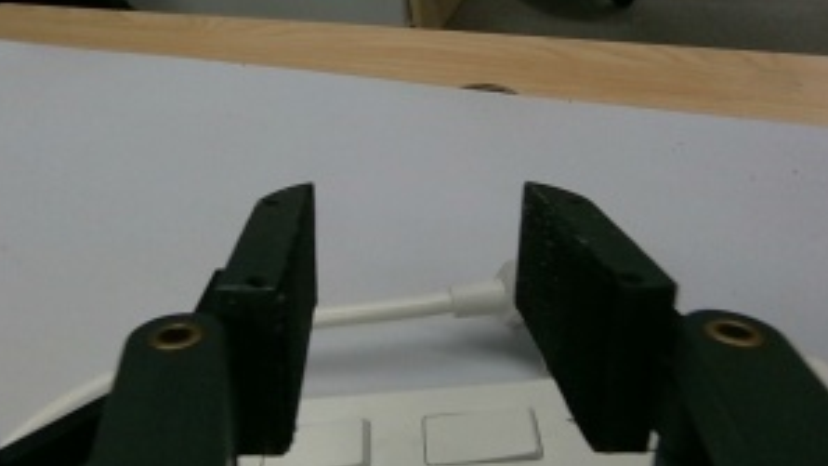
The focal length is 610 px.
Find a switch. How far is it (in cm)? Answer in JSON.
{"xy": [480, 436], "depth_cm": 15.7}
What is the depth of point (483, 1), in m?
1.77
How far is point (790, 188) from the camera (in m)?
0.24
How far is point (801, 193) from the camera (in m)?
0.23
